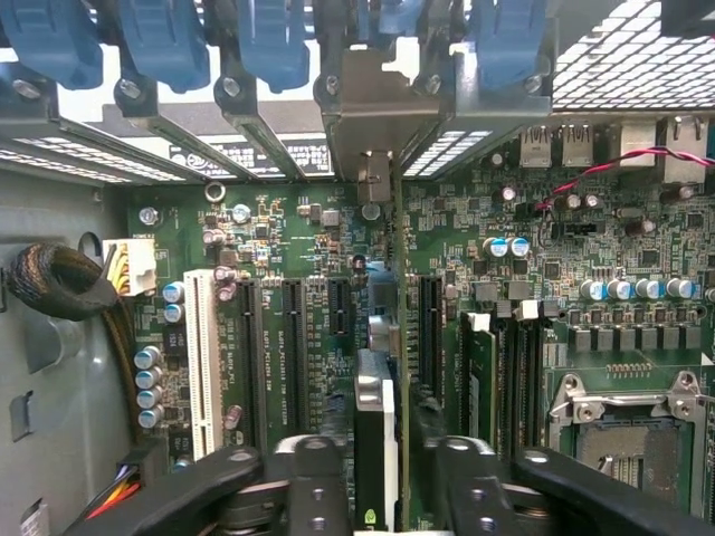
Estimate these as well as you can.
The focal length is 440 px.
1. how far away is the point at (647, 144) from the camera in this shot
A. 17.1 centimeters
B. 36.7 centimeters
A
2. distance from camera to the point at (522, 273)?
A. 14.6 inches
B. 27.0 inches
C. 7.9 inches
C
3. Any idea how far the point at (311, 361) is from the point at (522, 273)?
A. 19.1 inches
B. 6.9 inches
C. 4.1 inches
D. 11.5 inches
C
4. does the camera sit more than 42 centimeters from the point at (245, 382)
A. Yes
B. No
B
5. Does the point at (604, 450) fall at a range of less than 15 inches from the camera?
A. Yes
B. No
A
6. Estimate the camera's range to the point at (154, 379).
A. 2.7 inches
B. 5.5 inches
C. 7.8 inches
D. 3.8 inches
C
